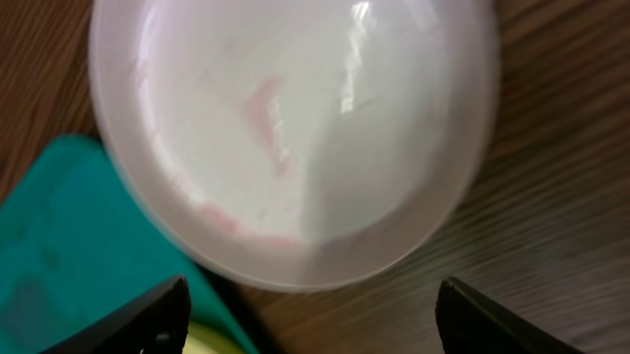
If I wanted my jaws lined up with the white plate near <293, 112>, how far would I slide sideways (m)? Format: JSON Positive means left.
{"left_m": 0.01}
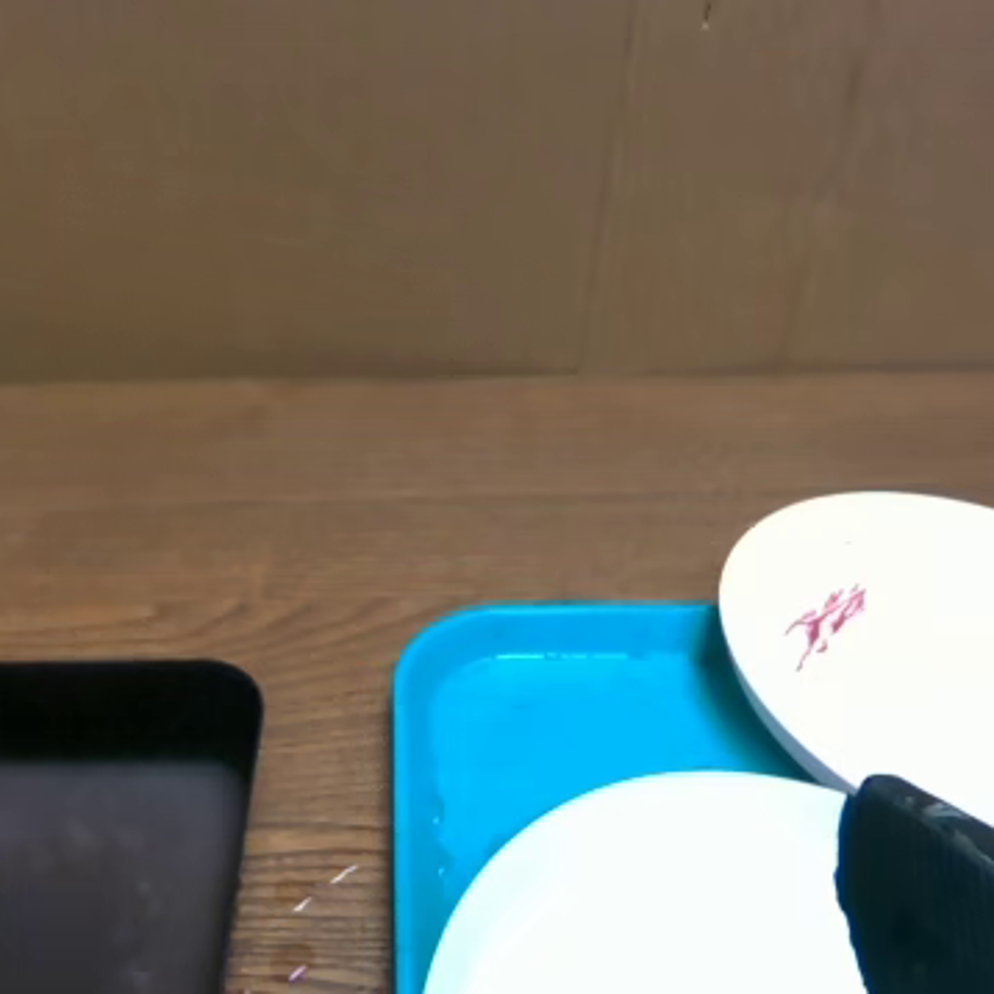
If I wanted my jaws lined up with the white plate near <970, 659>, how far would I slide sideways (m)? Format: JSON Use signs: + is left.
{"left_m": -0.22}
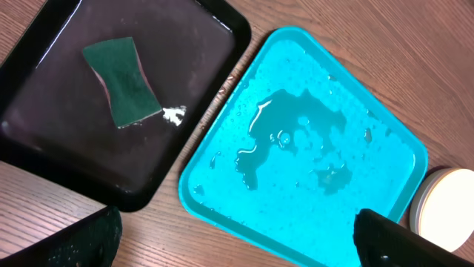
If I wanted my jaws lined up with the sponge near <111, 55>, how far would I slide sideways (m)? Format: JSON Count left as positive.
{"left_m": 0.13}
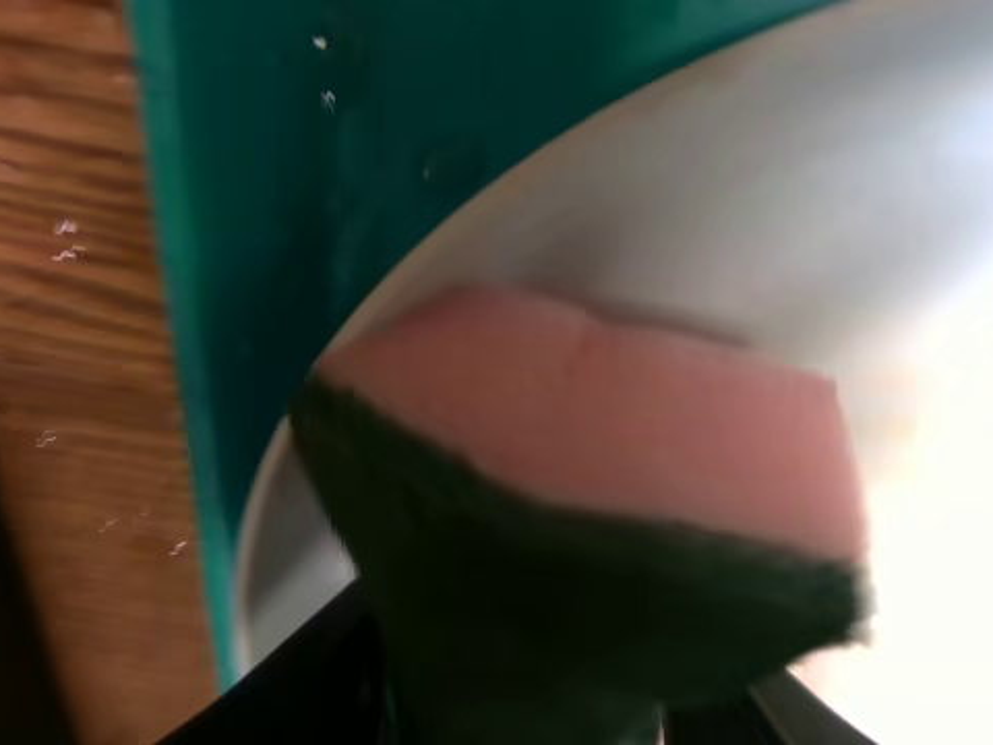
If I wanted my jaws lined up with the white plate near <876, 199>, how far would I slide sideways (m)? Format: JSON Positive means left.
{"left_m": -0.04}
